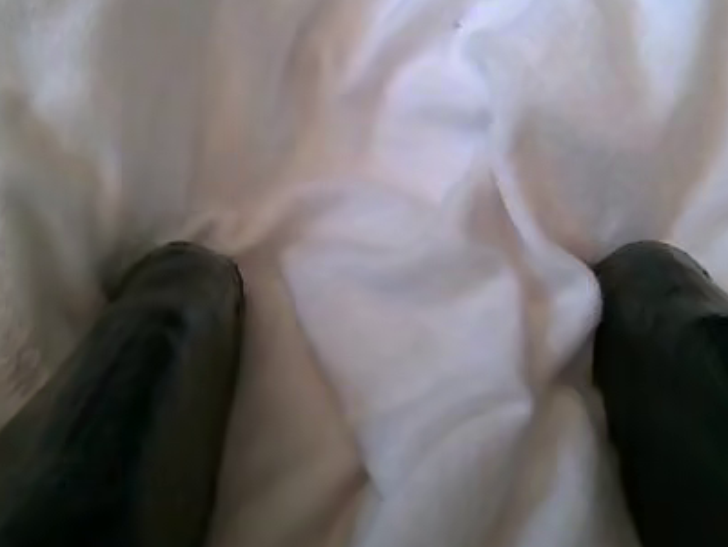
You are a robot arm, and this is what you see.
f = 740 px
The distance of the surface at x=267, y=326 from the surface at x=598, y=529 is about 4.4 cm.
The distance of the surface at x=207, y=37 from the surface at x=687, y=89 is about 6.8 cm.
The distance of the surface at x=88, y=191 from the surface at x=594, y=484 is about 6.5 cm.
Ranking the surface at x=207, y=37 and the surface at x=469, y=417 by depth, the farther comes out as the surface at x=207, y=37.
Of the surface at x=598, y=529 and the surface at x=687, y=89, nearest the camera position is the surface at x=598, y=529.
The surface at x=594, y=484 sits 7.9 cm from the camera.
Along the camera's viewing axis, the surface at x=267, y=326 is 9.3 cm out.
